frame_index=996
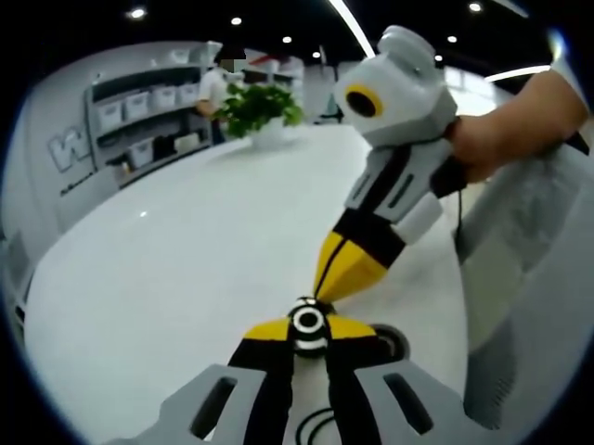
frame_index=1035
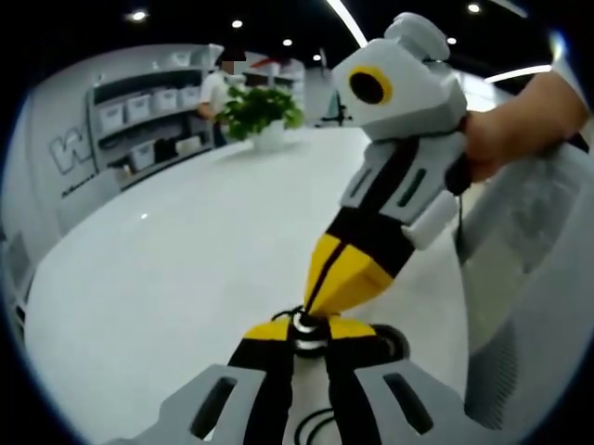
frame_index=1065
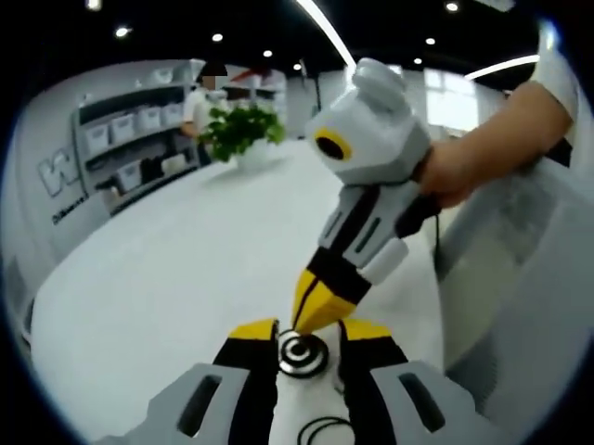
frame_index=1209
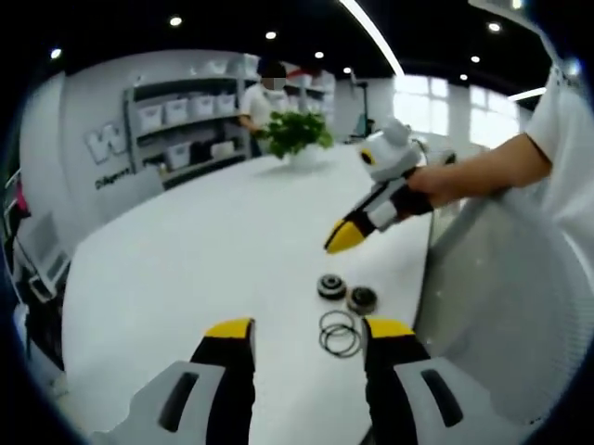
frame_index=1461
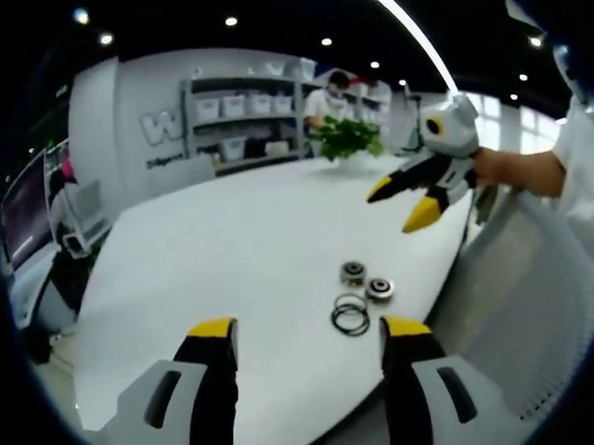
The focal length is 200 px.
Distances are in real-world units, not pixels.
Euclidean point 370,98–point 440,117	391 centimeters
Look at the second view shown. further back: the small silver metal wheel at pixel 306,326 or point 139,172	Point 139,172
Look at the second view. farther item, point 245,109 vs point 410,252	Point 245,109
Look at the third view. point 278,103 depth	357 centimeters
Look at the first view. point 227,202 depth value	34 centimeters
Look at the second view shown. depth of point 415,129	9 centimeters
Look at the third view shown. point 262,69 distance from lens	295 centimeters
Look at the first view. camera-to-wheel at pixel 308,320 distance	13 centimeters
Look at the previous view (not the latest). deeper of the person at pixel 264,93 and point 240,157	Point 240,157
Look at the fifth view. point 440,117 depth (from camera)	16 centimeters
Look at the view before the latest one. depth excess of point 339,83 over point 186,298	376 centimeters
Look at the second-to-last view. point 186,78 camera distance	134 centimeters
